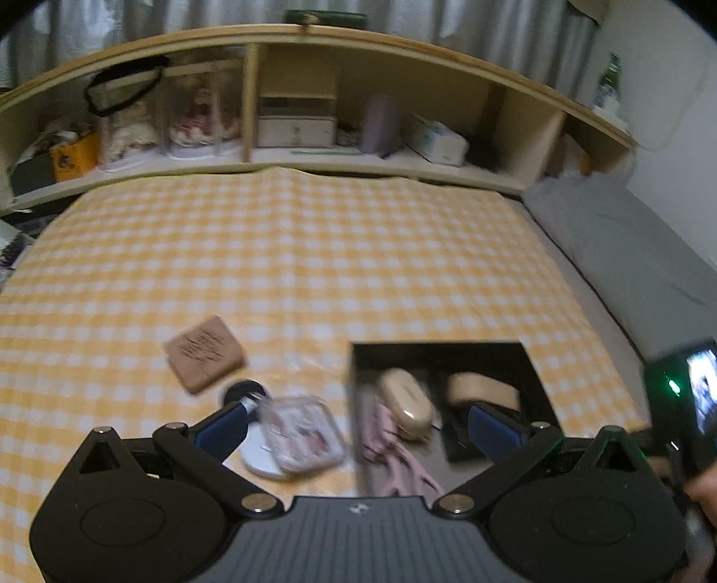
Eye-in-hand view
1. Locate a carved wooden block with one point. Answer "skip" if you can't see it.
(x=205, y=359)
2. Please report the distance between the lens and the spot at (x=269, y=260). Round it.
About 17in from the camera.
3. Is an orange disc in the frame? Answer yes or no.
No.
